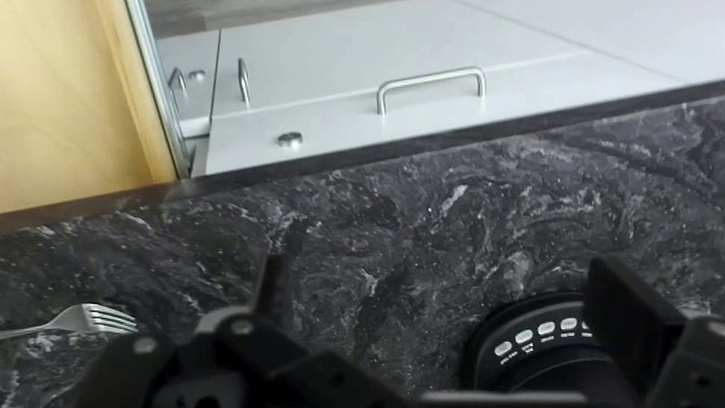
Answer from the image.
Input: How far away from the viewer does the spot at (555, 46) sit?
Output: about 68.6 centimeters
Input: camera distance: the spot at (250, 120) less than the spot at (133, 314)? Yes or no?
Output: no
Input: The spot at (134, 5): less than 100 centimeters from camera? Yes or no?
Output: yes
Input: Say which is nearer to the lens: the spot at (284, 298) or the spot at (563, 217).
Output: the spot at (284, 298)
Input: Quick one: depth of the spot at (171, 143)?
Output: about 50.1 centimeters
